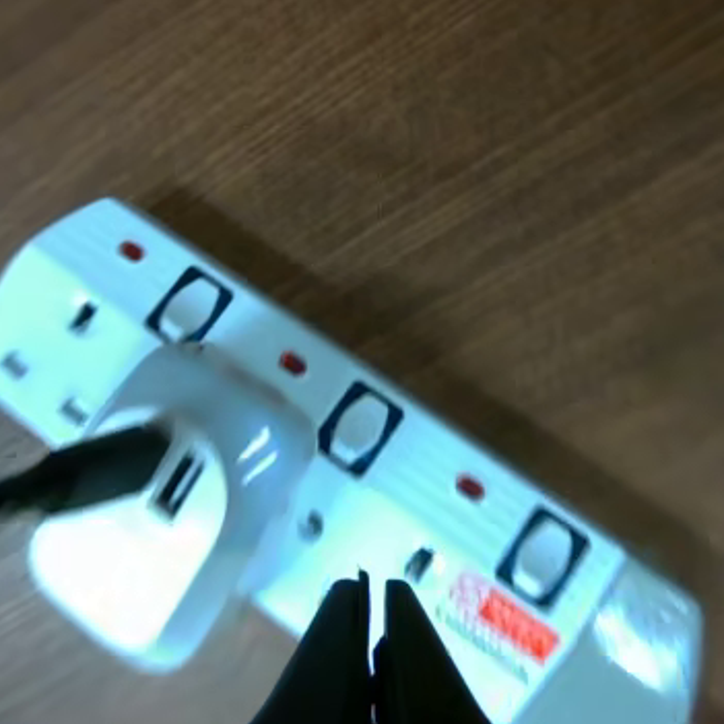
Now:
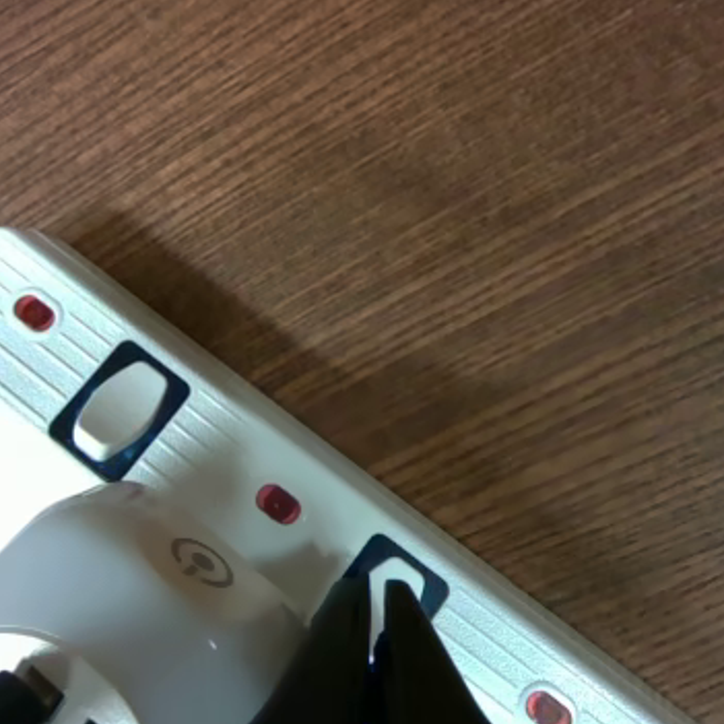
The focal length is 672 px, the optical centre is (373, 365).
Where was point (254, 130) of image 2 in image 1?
[269, 127]
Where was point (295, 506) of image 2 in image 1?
[304, 365]
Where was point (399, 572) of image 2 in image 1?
[371, 404]
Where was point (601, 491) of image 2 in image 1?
[512, 356]
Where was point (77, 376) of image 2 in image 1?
[161, 289]
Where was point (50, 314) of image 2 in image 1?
[141, 251]
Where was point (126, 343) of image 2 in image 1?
[192, 267]
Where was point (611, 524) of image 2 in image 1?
[520, 379]
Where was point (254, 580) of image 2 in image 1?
[282, 397]
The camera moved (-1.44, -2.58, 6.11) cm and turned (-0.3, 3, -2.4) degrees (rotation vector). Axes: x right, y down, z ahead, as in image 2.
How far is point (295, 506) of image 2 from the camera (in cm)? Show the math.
Same point in image 1: (304, 365)
Lens distortion: small
Corrected for the turn = (304, 365) rotated by (0.3, -3, 2.4) degrees = (268, 358)
Shift in y = 358 − 506 = -148 px
Pixels from centre = 358 − 365 = -7 px
Depth = (focal length × move down − pixels from centre × move ahead) ÷ shift = (672 × (-2.58) − (-7) × 6.11) ÷ (-148) = (-1733.76 − (-42.77)) ÷ (-148) = -1690.99 ÷ (-148) = 11.4 cm
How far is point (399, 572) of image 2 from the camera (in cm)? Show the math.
Same point in image 1: (371, 404)
Lens distortion: small
Corrected for the turn = (371, 404) rotated by (0.3, -3, 2.4) degrees = (334, 400)
Shift in y = 400 − 572 = -172 px
Pixels from centre = 400 − 365 = 35 px
Depth = (focal length × move down − pixels from centre × move ahead) ÷ shift = (672 × (-2.58) − 35 × 6.11) ÷ (-172) = (-1733.76 − 213.85) ÷ (-172) = -1947.61 ÷ (-172) = 11.3 cm
